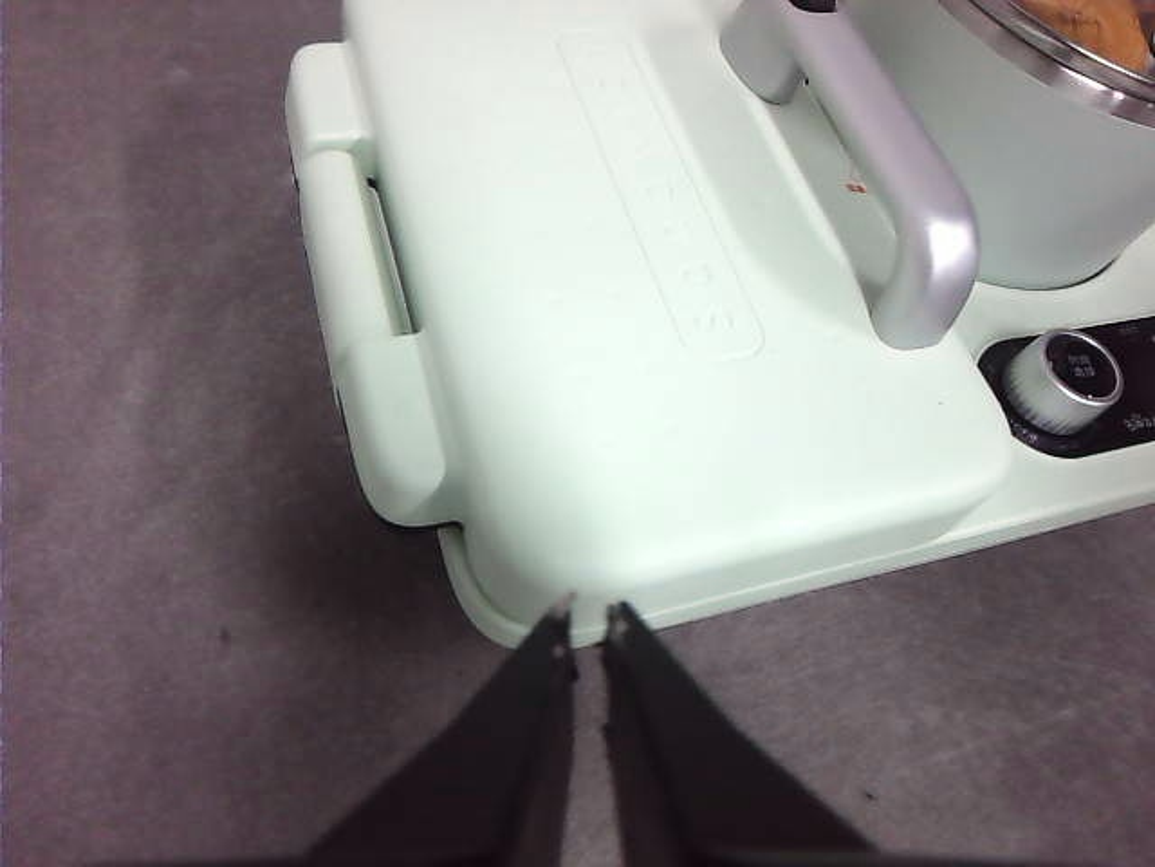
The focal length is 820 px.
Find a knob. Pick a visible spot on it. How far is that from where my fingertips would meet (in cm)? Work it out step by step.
Where the fingertips would meet: at (597, 631), depth: about 12.3 cm
Knob: at (1065, 380), depth: about 28.3 cm
Ahead = object depth - fingertip depth = 28.3 - 12.3 = 16.0 cm
Right of the fingertips: about 16.2 cm
Down from the fingertips: about -4.8 cm
Total distance = sqrt(ahead^2 + right^2 + down^2) = sqrt(16.0^2 + 16.2^2 + (-4.8)^2) = 23.3 cm
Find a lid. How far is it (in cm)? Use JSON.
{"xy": [1072, 49], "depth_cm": 25.4}
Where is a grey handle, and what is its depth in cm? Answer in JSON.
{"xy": [776, 40], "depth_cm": 28.2}
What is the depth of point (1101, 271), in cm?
35.3
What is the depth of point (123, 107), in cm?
35.9
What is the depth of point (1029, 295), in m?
0.330
